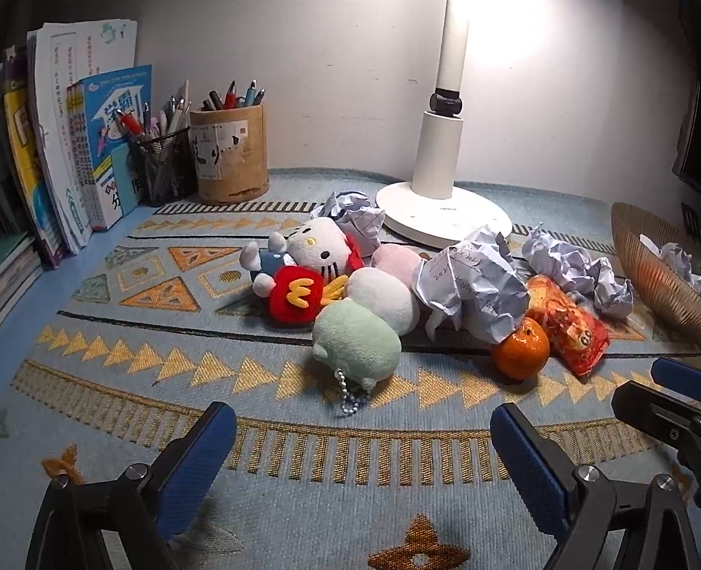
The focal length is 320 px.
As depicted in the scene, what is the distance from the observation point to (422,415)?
0.16 metres

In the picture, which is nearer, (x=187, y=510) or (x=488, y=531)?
(x=187, y=510)

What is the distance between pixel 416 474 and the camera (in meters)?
0.13

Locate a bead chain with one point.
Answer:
(345, 397)

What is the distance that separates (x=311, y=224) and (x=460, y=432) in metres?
0.17

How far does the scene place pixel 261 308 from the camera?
0.22m

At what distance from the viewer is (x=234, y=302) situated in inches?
8.81

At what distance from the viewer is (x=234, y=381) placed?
17.0cm

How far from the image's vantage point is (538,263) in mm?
244

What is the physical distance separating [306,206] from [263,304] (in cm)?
17.2

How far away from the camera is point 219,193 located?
1.154ft

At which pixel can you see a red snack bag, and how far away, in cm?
[569,327], 18.2 cm

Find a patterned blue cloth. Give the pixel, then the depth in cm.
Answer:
(313, 539), 10.3 cm

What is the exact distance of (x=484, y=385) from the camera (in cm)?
17.2

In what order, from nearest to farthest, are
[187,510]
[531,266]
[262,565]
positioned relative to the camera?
[187,510] → [262,565] → [531,266]

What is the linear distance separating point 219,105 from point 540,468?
427 mm

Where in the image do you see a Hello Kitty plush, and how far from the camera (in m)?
(313, 246), 0.217 m

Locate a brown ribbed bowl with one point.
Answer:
[665, 285]

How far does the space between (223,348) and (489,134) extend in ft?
1.33

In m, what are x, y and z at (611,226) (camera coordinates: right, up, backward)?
(0.304, 0.078, -0.276)

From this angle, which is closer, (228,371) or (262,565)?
(262,565)

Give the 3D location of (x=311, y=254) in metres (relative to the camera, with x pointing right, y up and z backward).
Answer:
(-0.027, 0.021, -0.215)
